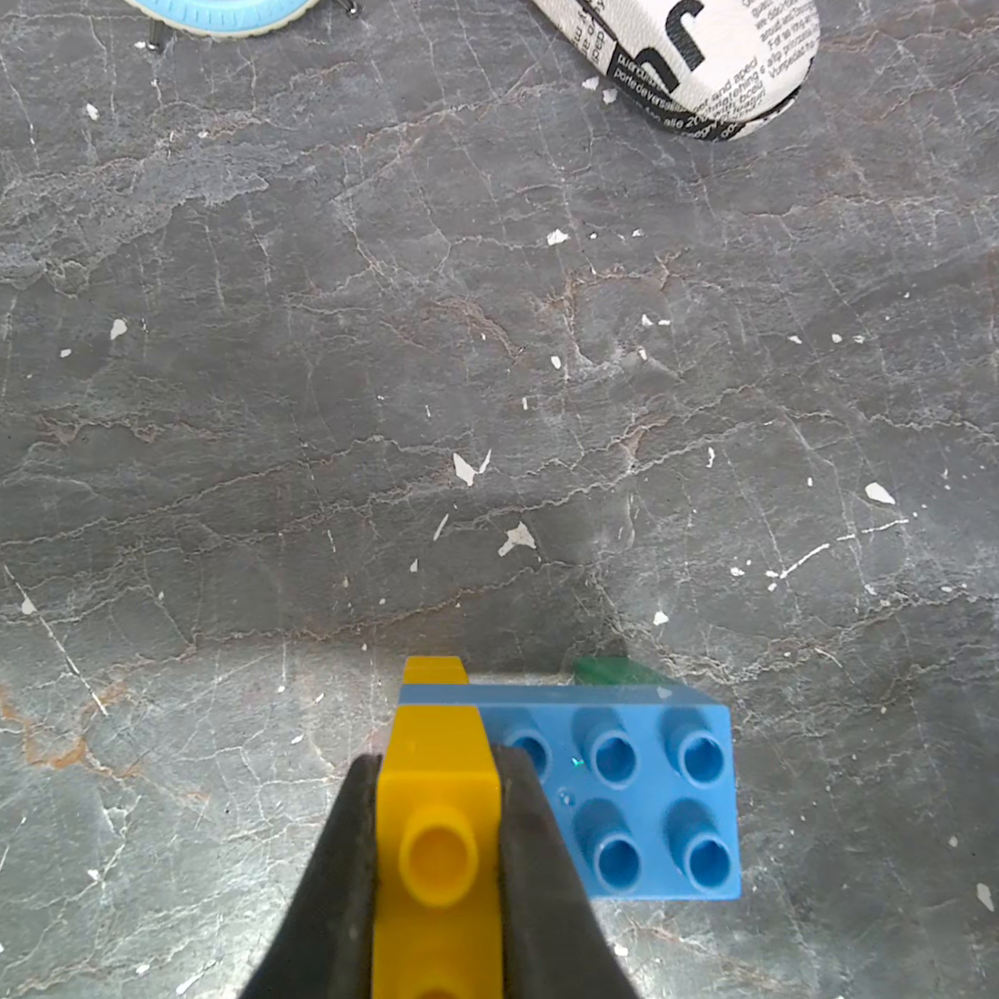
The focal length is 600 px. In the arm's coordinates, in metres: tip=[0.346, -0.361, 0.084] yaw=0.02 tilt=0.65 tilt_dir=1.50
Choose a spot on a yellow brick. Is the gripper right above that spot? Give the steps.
Yellow brick: at (437, 835)
Where the gripper would land: (439, 795)
Offset right in the picture ≈ -0.002 m
Offset up in the picture ≈ 0.004 m
Picture right, in the arm's axes = (cos(yaw), sin(yaw)) = (cos(0.02), sin(0.02)) = (1.000, 0.020)
Picture up, in the arm's axes = (-sin(yaw), cos(yaw)) = (-0.020, 1.000)
Move = offset right * picture right + offset up * picture up = -0.002 * (1.000, 0.020) + 0.004 * (-0.020, 1.000) = (-0.002, 0.004) m
New position = tip + move = (0.346, -0.361) + (-0.002, 0.004) = (0.344, -0.357) m
Length of the move = sqrt((-0.002)^2 + 0.004^2) = 0.004 m
Lined up (within 0.02 m)? 0.004 < 0.02, so yes
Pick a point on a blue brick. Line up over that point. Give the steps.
Blue brick: at (613, 798)
Where the gripper would land: (439, 795)
Offset right in the picture ≈ 0.033 m
Offset up in the picture ≈ -0.006 m
Picture right, in the arm's axes = (cos(yaw), sin(yaw)) = (cos(0.02), sin(0.02)) = (1.000, 0.020)
Picture up, in the arm's axes = (-sin(yaw), cos(yaw)) = (-0.020, 1.000)
Move = offset right * picture right + offset up * picture up = 0.033 * (1.000, 0.020) + (-0.006) * (-0.020, 1.000) = (0.033, -0.005) m
New position = tip + move = (0.346, -0.361) + (0.033, -0.005) = (0.379, -0.366) m
Length of the move = sqrt(0.033^2 + (-0.005)^2) = 0.033 m
Lined up before the move (within 0.02 m)? 0.033 >= 0.02, so no
